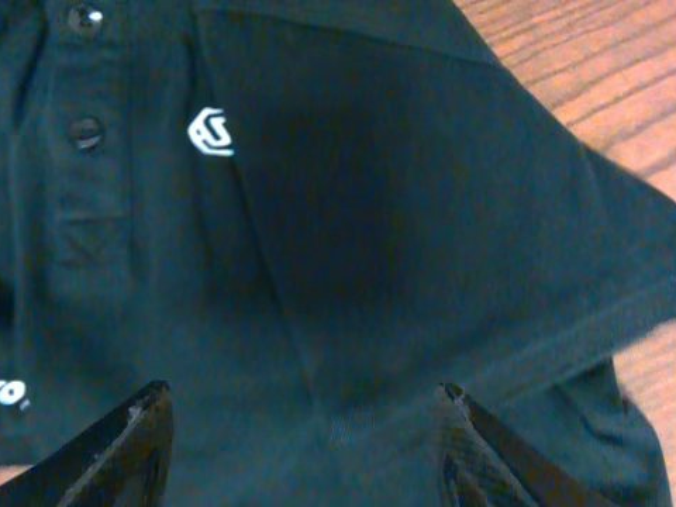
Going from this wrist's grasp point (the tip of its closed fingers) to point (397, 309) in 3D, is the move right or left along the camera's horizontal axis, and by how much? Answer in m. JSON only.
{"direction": "right", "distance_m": 0.029}

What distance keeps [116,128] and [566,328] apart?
0.18 metres

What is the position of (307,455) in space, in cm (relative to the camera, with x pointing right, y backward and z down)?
(-1.1, -16.3, 7.2)

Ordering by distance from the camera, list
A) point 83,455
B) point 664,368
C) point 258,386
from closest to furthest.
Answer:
point 83,455, point 258,386, point 664,368

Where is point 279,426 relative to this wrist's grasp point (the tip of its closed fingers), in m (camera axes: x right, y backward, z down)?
(-0.014, -0.069, 0.028)

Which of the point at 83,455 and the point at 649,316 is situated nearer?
the point at 83,455

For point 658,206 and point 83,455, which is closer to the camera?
point 83,455

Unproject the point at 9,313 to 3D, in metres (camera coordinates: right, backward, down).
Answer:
(-0.121, -0.158, 0.022)

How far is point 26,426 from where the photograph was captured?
155 mm

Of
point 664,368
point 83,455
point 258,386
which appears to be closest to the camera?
point 83,455

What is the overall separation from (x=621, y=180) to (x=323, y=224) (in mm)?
118

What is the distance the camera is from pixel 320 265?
17.1 centimetres

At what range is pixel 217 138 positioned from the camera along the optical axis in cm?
17.3

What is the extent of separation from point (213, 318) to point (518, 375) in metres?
0.11

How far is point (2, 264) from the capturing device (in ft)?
0.53

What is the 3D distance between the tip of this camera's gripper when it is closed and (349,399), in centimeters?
7.4

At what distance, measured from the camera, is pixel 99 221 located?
167 millimetres

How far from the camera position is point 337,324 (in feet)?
0.55

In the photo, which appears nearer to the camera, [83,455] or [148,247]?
[83,455]

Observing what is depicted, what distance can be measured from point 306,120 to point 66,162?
9.3 cm

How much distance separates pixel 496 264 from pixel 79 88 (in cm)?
17.1

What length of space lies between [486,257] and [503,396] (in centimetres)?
5.1

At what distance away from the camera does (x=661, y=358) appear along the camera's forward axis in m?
0.19

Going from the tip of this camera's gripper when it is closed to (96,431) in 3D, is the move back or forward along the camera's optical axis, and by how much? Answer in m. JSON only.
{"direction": "back", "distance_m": 0.028}

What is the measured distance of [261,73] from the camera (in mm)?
176

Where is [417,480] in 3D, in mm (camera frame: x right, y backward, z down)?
(28, -166, 82)

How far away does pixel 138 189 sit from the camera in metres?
0.17
